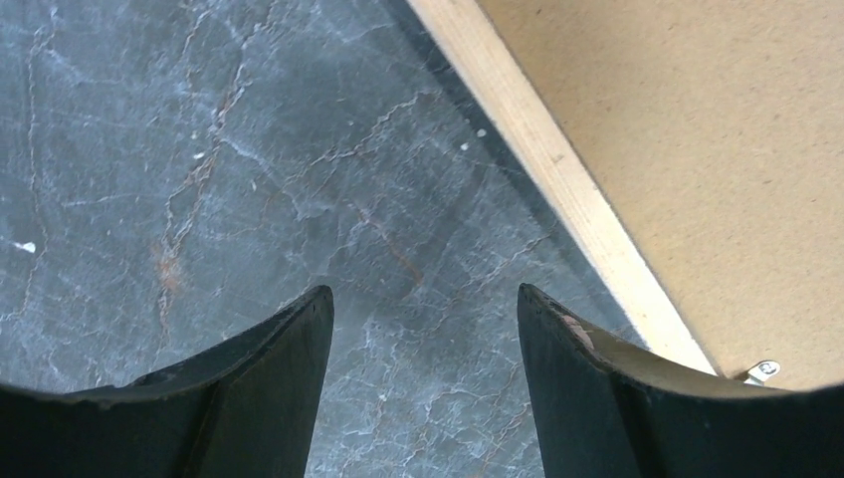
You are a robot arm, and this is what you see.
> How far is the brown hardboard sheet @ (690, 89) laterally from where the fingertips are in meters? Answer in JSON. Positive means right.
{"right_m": 0.085}
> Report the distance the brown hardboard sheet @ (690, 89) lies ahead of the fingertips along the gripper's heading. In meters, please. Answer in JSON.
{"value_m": 0.042}
